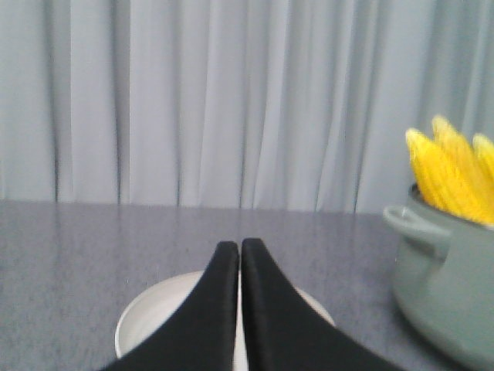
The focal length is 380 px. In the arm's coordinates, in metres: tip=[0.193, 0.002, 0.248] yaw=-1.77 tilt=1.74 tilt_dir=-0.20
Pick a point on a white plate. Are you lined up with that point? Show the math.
White plate: at (155, 304)
Where the gripper would land if it went straight down: below the image
Error right in the image: about -0.070 m
Error up in the image: about 0.240 m
Image right, in the arm's axes = (cos(yaw), sin(yaw)) = (cos(-1.77), sin(-1.77)) = (-0.198, -0.980)
Image up, in the arm's axes = (-sin(yaw), cos(yaw)) = (0.980, -0.198)
Move = error right * image right + error up * image up = -0.070 * (-0.198, -0.980) + 0.240 * (0.980, -0.198) = (0.249, 0.021) m
Goal = tip + move = (0.193, 0.002) + (0.249, 0.021) = (0.442, 0.023) m
Length of the move = sqrt(0.249^2 + 0.021^2) = 0.250 m
Lined up (within 0.02 m)? 0.250 >= 0.02, so no
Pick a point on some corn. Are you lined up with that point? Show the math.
Corn: at (444, 188)
Where the gripper would land if it went straight down: below the image
Error right in the image: about 0.220 m
Error up in the image: about 0.268 m
Image right, in the arm's axes = (cos(yaw), sin(yaw)) = (cos(-1.77), sin(-1.77)) = (-0.198, -0.980)
Image up, in the arm's axes = (-sin(yaw), cos(yaw)) = (0.980, -0.198)
Move = error right * image right + error up * image up = 0.220 * (-0.198, -0.980) + 0.268 * (0.980, -0.198) = (0.219, -0.269) m
Goal = tip + move = (0.193, 0.002) + (0.219, -0.269) = (0.412, -0.267) m
Length of the move = sqrt(0.219^2 + (-0.269)^2) = 0.347 m
Lined up (within 0.02 m)? 0.347 >= 0.02, so no
